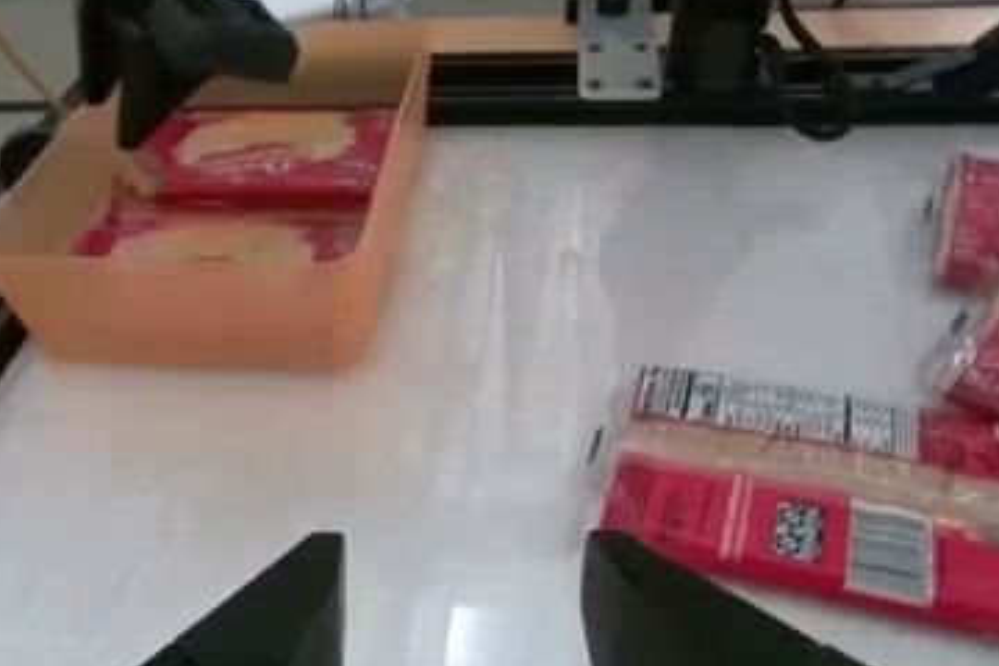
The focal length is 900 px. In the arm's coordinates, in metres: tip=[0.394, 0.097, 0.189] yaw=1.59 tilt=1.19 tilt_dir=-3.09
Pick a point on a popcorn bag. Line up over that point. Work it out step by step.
Popcorn bag: pixel (867, 503)
Where the gripper would land: below the image
Error right in the image ≈ 0.152 m
Error up in the image ≈ 0.158 m
Image right, in the arm's axes = (cos(yaw), sin(yaw)) = (cos(1.59), sin(1.59)) = (-0.019, 1.000)
Image up, in the arm's axes = (-sin(yaw), cos(yaw)) = (-1.000, -0.019)
Move = error right * image right + error up * image up = 0.152 * (-0.019, 1.000) + 0.158 * (-1.000, -0.019) = (-0.161, 0.149) m
Goal = tip + move = (0.394, 0.097) + (-0.161, 0.149) = (0.233, 0.246) m
Length of the move = sqrt((-0.161)^2 + 0.149^2) = 0.219 m
Lined up to begin with (within 0.02 m)? 0.219 >= 0.02, so no
